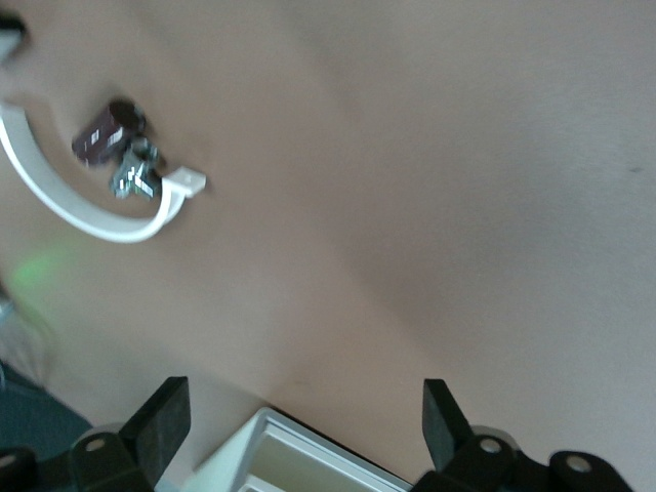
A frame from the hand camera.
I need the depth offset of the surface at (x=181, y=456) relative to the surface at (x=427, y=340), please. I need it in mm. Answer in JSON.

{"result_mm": 324}

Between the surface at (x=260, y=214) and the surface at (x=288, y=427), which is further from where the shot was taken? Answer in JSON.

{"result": "surface at (x=288, y=427)"}

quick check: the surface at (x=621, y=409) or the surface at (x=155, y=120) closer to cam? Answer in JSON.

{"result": "surface at (x=155, y=120)"}

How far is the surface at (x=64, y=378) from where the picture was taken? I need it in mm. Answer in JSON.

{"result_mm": 634}

